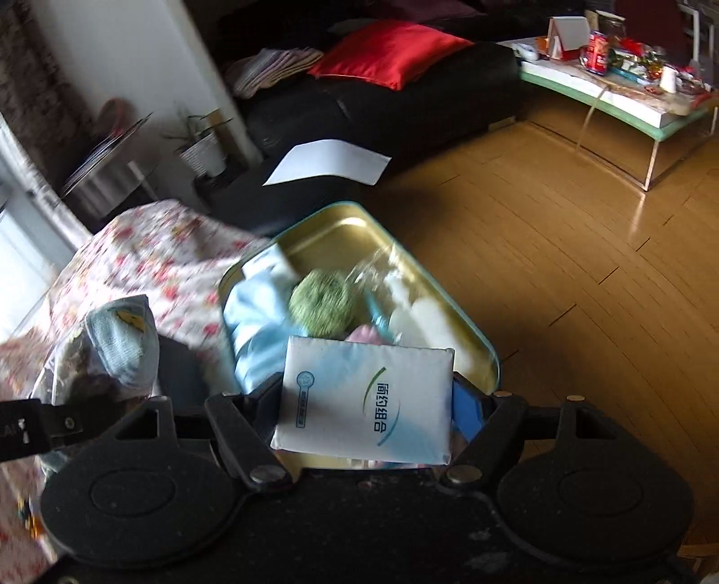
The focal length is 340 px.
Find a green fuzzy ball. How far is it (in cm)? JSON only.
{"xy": [320, 302], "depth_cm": 29.2}
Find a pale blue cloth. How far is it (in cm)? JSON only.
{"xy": [252, 324], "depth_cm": 30.8}
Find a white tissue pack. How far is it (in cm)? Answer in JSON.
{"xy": [366, 400], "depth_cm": 11.7}
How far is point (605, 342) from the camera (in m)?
0.569
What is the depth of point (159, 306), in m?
0.397
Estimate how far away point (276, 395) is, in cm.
11.3
